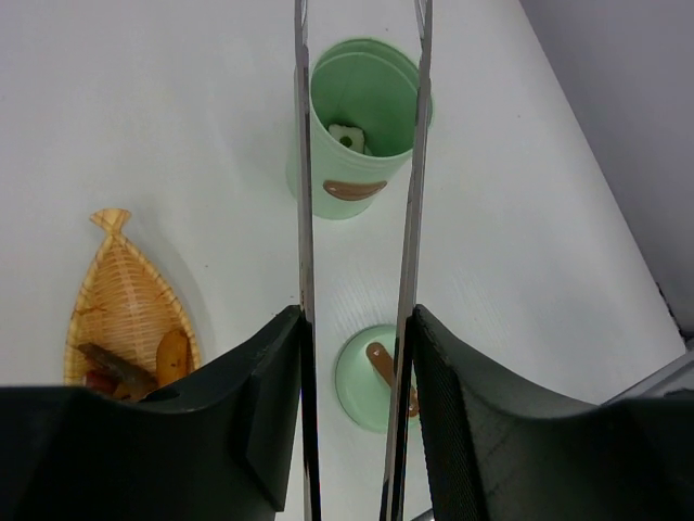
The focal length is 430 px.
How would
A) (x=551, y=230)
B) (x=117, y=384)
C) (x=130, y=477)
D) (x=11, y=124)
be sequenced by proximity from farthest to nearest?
1. (x=551, y=230)
2. (x=11, y=124)
3. (x=117, y=384)
4. (x=130, y=477)

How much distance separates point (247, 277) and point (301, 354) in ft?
0.99

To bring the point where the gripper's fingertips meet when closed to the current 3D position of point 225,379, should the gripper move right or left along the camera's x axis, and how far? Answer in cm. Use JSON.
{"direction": "left", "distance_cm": 2.6}

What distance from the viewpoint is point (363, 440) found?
42.4 centimetres

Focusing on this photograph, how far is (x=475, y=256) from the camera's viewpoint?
49.6 centimetres

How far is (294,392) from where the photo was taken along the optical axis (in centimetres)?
12.8

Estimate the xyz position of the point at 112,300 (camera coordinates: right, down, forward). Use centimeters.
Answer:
(-21.6, 3.5, 37.7)

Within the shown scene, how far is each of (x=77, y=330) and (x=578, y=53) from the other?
0.69m

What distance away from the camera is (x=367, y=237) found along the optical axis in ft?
1.54

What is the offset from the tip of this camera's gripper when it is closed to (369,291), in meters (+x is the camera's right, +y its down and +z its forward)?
(0.017, 0.013, 0.307)

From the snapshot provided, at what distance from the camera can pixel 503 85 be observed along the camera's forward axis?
55.8cm

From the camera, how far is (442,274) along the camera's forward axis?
1.579 feet

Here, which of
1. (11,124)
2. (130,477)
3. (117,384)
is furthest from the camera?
(11,124)

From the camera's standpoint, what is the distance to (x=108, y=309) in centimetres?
37.5

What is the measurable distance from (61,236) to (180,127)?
157mm

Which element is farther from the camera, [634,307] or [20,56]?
[634,307]

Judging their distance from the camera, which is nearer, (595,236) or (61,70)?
(61,70)

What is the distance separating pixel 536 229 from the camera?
52.4 cm

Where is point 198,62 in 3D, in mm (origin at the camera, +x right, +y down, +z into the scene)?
(-169, -218, 461)

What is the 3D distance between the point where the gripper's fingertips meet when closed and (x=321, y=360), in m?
0.29

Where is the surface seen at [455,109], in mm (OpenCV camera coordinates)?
(130, -191, 531)

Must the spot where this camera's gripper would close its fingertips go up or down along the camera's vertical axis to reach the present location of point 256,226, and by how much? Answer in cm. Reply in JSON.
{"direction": "up", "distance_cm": 5.5}

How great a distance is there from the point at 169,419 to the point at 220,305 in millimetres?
386

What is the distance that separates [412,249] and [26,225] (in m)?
0.38

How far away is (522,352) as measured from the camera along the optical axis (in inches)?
19.17

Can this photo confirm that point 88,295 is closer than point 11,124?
Yes

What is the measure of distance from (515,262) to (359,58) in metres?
0.30
